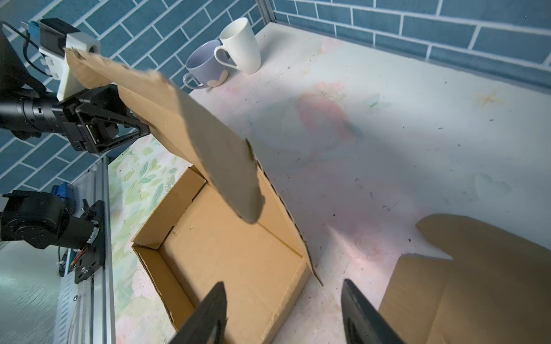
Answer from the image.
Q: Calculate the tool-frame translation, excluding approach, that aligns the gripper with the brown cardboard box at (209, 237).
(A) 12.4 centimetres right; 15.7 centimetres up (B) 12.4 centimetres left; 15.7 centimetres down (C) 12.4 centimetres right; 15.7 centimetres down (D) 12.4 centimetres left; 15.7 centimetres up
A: B
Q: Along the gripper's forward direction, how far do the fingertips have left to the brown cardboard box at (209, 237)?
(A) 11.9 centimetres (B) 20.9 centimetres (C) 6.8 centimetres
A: B
